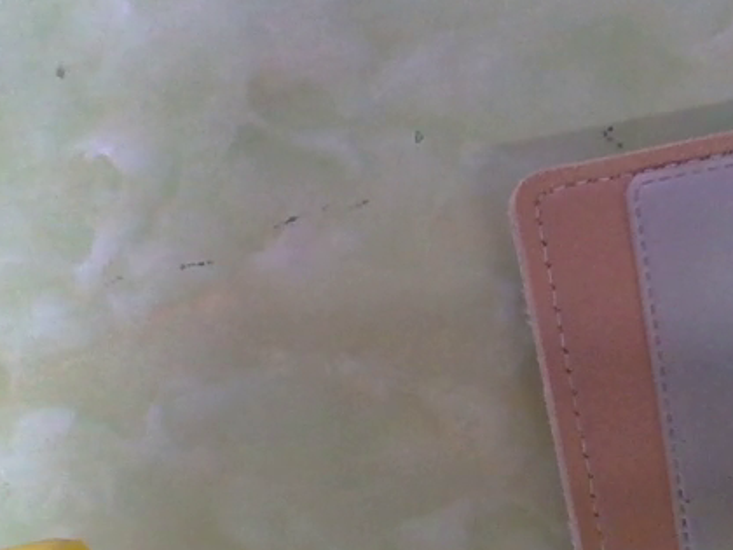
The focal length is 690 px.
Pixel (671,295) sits 9.6 cm from the camera.
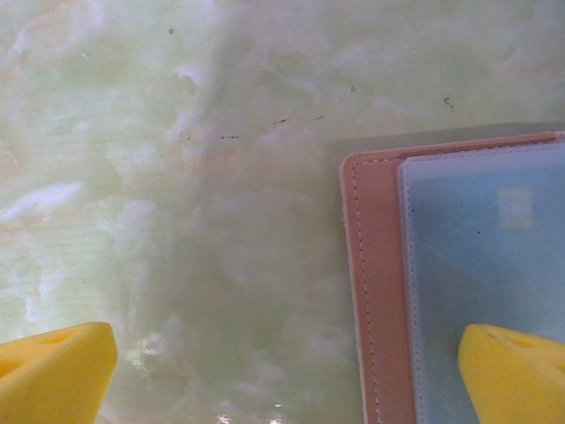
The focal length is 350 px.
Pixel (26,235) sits 11.3 cm from the camera.
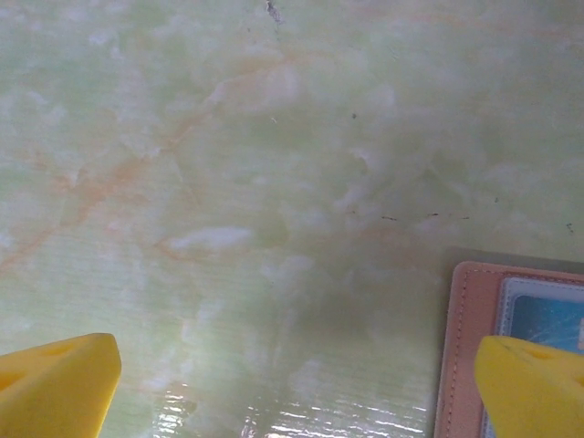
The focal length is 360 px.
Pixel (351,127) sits 13.4 cm from the camera.
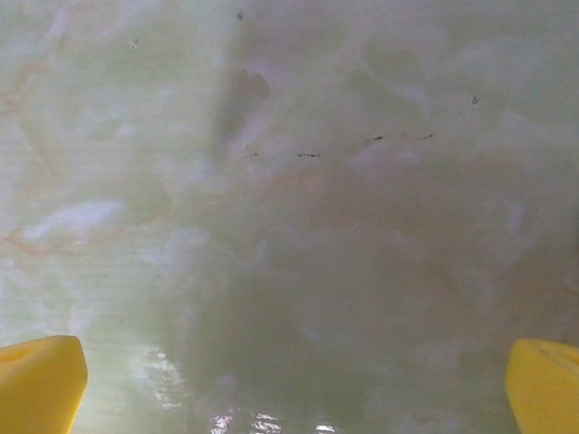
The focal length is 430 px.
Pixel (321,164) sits 10.4 cm from the camera.
